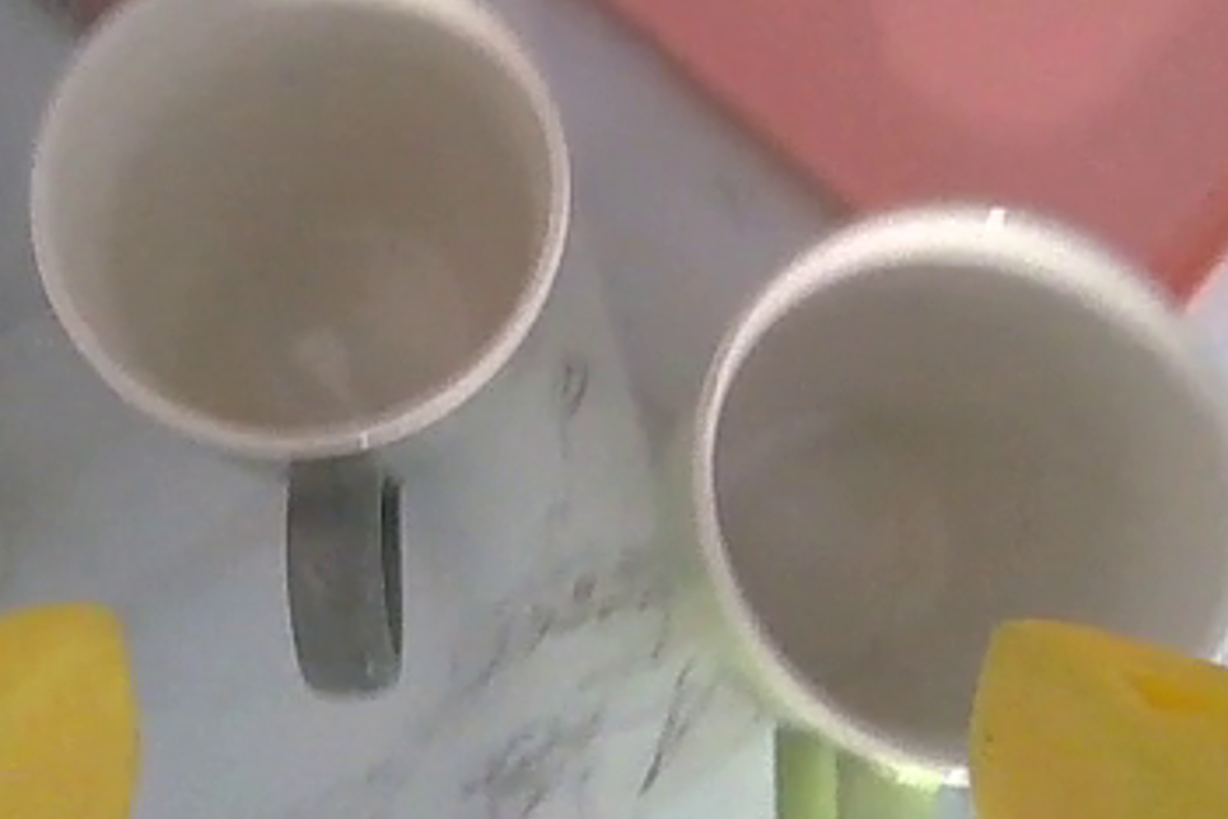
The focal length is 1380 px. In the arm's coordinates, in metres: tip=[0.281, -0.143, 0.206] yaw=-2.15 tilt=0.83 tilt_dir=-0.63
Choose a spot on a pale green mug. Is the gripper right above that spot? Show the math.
Pale green mug: at (963, 432)
Going straight down, the gripper lands at: (506, 698)
Offset right in the picture ≈ 0.088 m
Offset up in the picture ≈ 0.052 m
Picture right, in the arm's axes = (cos(yaw), sin(yaw)) = (cos(-2.15), sin(-2.15)) = (-0.547, -0.837)
Picture up, in the arm's axes = (-sin(yaw), cos(yaw)) = (0.837, -0.547)
Move = offset right * picture right + offset up * picture up = 0.088 * (-0.547, -0.837) + 0.052 * (0.837, -0.547) = (-0.005, -0.102) m
Goal = tip + move = (0.281, -0.143) + (-0.005, -0.102) = (0.276, -0.245) m
Distance to move = sqrt((-0.005)^2 + (-0.102)^2) = 0.102 m
Lined up (within 0.02 m)? 0.102 >= 0.02, so no
